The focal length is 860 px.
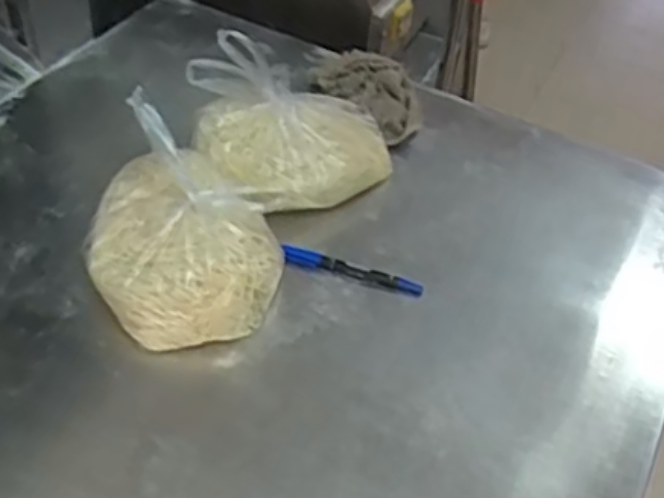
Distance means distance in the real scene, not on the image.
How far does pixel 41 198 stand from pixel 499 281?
46.1cm

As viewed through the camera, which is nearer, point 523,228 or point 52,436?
point 52,436

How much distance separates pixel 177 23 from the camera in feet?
3.694

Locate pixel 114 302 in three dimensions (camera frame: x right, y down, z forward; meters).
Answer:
(-0.184, 0.046, 0.737)

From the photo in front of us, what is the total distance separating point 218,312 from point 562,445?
1.006 ft

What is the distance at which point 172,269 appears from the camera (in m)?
0.729

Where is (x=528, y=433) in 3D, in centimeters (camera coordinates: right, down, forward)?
(16.2, 15.2, 69.9)

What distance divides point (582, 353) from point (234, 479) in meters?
0.335

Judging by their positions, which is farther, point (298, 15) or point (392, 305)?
point (298, 15)

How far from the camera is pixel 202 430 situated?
68.0cm

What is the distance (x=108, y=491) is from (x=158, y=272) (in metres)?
0.184

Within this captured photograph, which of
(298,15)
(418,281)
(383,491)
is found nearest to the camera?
(383,491)

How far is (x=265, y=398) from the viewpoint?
70.2 cm

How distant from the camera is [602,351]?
0.777 metres

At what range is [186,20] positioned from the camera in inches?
44.54

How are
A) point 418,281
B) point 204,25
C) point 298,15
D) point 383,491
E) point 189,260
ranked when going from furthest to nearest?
point 298,15, point 204,25, point 418,281, point 189,260, point 383,491

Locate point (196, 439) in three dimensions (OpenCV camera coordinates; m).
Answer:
(-0.106, 0.149, 0.674)

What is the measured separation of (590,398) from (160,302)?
0.378 metres

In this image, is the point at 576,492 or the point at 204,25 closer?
the point at 576,492

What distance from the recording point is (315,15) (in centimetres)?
121.4

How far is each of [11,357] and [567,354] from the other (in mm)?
482

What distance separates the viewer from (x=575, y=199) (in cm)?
91.8

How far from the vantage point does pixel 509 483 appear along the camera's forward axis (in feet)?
2.180
